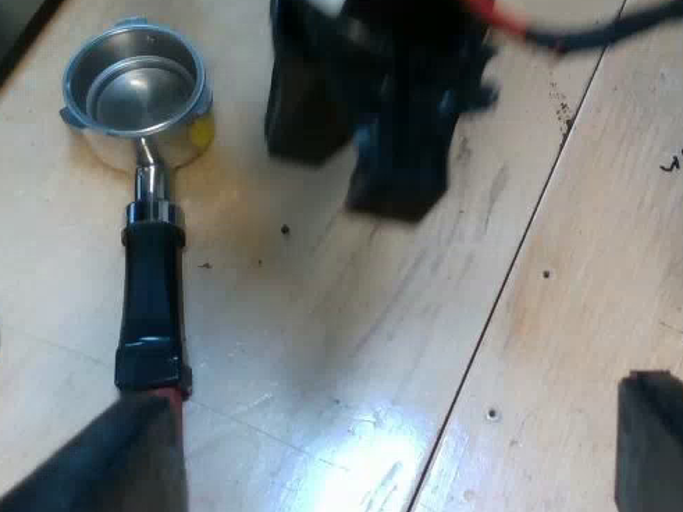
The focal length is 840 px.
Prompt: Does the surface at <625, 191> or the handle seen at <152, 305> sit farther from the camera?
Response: The surface at <625, 191> is the farther one.

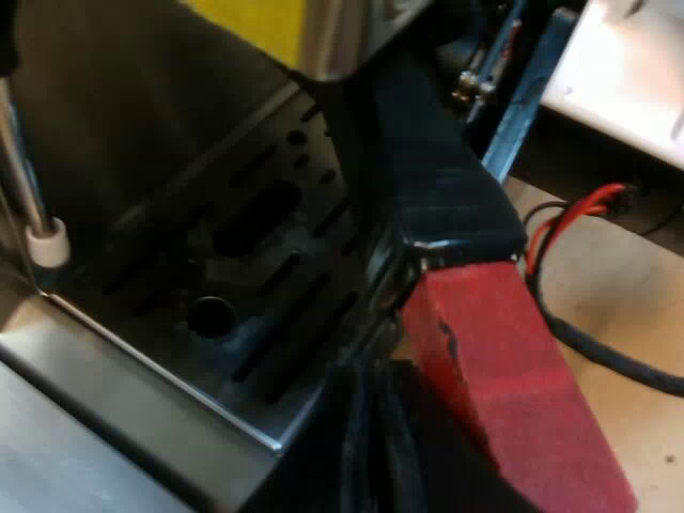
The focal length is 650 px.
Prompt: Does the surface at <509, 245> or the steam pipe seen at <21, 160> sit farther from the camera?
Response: The steam pipe seen at <21, 160> is the farther one.

